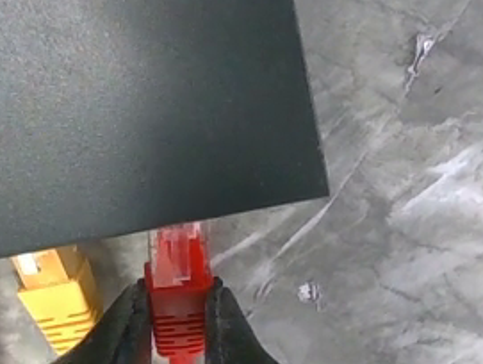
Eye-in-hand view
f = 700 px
depth from camera for point [139, 275] -> 15.2 cm.
How far is point [318, 27] from me, looking through this camera? -> 12.8 cm.
How far off is point [47, 171] from whoever took this picture? -> 11.2 cm.
Check the photo: how much farther is point [384, 120] than point [298, 148]? -> 2.5 cm.
Say how far point [139, 275] is from point [298, 148]. -> 5.8 cm.
From the camera, how far is point [210, 123]? -> 10.9 cm.
